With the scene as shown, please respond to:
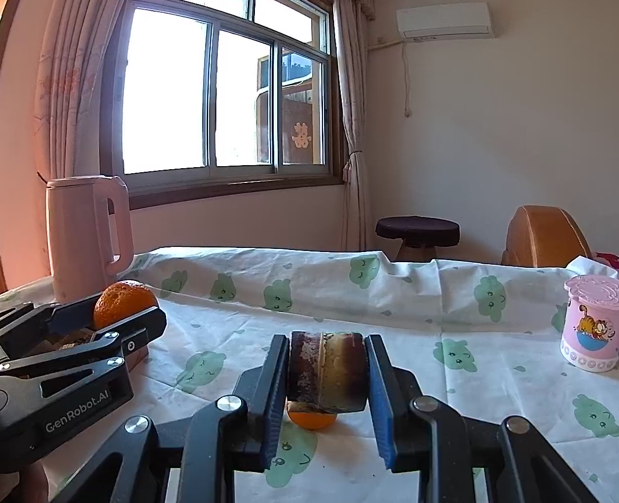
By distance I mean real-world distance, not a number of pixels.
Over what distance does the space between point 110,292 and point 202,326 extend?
0.722ft

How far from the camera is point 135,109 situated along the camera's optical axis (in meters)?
1.174

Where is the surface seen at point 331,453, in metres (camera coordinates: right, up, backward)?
(0.014, -0.142, -0.187)

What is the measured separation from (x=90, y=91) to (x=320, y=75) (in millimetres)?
1824

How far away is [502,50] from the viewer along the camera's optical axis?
172.0 centimetres

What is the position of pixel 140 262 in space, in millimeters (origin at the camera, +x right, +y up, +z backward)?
(-323, -18, -535)

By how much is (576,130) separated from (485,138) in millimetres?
783

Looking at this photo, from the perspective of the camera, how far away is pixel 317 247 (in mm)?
2290

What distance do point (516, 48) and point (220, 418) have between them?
110.71 inches

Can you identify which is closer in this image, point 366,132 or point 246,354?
point 246,354

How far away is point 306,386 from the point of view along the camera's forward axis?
10.4 cm

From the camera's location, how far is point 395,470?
62 millimetres

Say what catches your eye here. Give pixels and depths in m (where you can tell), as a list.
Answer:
- small orange (313, 420): 0.206 m
- pink cartoon cup (599, 322)

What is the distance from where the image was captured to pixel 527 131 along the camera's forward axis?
1806 mm

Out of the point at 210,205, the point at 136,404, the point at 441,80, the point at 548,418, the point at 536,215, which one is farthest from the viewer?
the point at 441,80

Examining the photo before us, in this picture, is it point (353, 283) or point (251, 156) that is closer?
point (353, 283)

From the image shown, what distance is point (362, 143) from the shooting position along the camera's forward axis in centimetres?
237.6

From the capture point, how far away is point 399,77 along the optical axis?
7.516 feet
